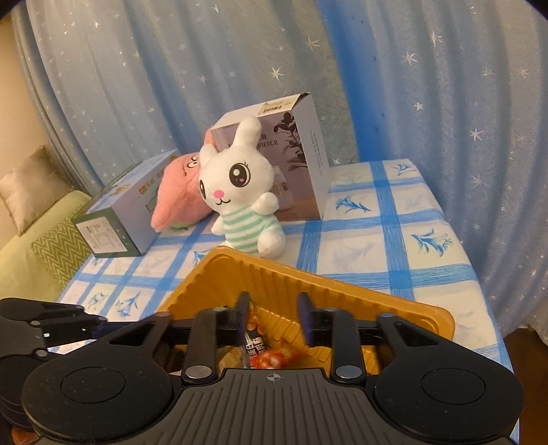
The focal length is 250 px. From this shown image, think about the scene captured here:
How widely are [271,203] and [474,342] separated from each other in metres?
0.287

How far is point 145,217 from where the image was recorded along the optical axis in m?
0.500

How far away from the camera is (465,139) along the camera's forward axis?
0.374m

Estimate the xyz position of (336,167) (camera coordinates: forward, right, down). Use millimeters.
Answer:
(527, 138, -149)

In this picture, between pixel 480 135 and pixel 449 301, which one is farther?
pixel 480 135

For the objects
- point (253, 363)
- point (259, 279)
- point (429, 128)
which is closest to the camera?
point (253, 363)

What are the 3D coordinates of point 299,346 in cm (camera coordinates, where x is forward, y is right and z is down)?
(25.0, 2.9, 11.5)

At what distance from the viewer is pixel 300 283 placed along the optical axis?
236 mm

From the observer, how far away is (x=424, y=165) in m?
0.464

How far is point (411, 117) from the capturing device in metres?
0.426

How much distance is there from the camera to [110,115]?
79.5cm

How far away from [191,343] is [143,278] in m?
0.417

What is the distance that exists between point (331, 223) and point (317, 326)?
1.027 feet

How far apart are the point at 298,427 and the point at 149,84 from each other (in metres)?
0.857

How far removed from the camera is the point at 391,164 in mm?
478

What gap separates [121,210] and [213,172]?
0.809 feet

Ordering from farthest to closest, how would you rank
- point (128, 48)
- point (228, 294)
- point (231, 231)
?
point (128, 48), point (231, 231), point (228, 294)

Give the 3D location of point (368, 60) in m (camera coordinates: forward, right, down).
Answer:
(0.393, 0.189, -0.349)

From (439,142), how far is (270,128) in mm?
353

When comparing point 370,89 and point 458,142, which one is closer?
point 458,142

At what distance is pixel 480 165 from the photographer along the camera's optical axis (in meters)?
0.387

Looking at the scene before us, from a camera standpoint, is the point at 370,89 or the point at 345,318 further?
the point at 370,89

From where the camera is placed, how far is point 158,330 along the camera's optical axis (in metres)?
0.075
